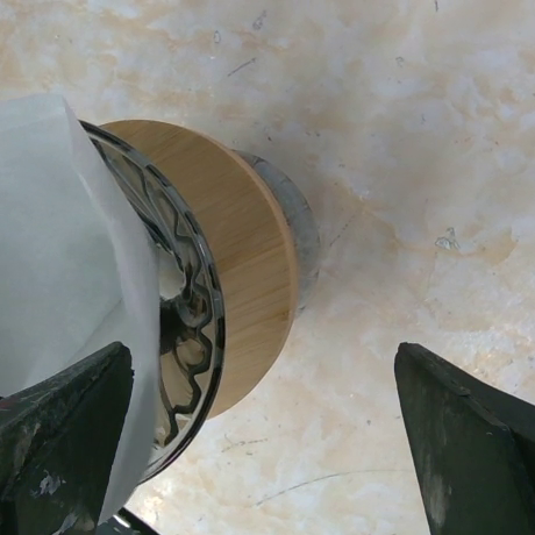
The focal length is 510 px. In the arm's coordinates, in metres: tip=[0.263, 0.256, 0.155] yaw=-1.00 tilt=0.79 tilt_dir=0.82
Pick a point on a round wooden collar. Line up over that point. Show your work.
Round wooden collar: pixel (219, 185)
Where the gripper would land: (289, 330)
Offset right in the image ≈ -0.025 m
Offset up in the image ≈ 0.052 m
Image right, in the arm's axes = (cos(yaw), sin(yaw)) = (cos(-1.00), sin(-1.00)) = (0.540, -0.841)
Image up, in the arm's axes = (-sin(yaw), cos(yaw)) = (0.841, 0.540)
Move = offset right × image right + offset up × image up = -0.025 × (0.540, -0.841) + 0.052 × (0.841, 0.540) = (0.030, 0.049) m
Goal = tip + move = (0.263, 0.256) + (0.030, 0.049) = (0.293, 0.305) m
Length of the move = √(0.030² + 0.049²) = 0.057 m
Lined up already (within 0.02 m)? 0.057 ≥ 0.02, so no
